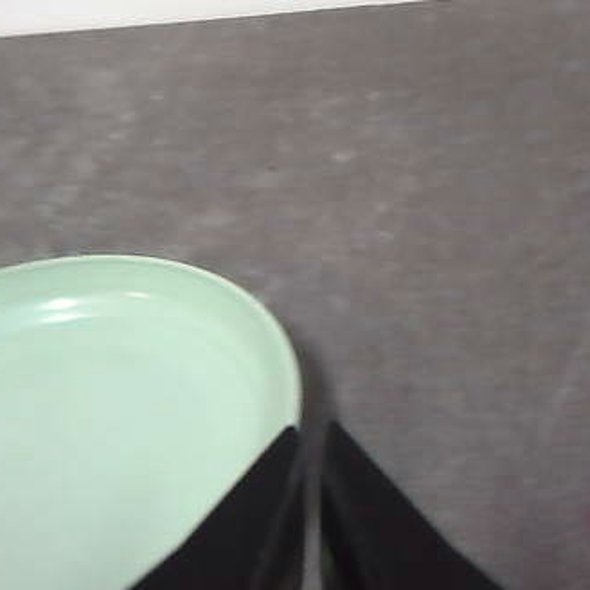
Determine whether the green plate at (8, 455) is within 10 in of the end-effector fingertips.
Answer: Yes
